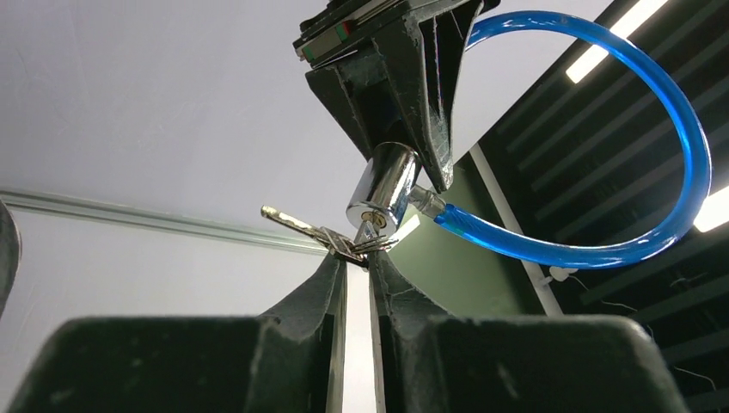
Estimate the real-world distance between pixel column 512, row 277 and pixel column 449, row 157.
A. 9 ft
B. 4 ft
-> A. 9 ft
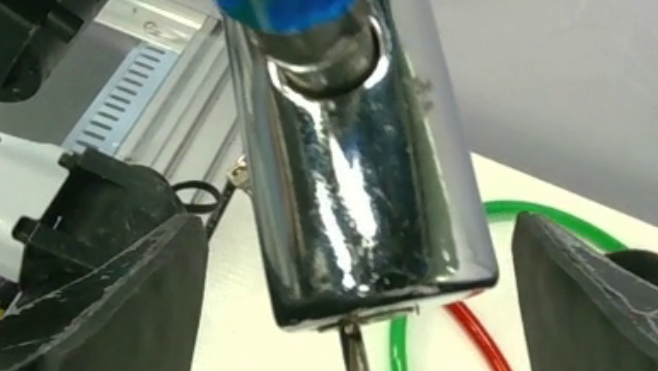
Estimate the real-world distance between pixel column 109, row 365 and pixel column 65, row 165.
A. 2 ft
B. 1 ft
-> B. 1 ft
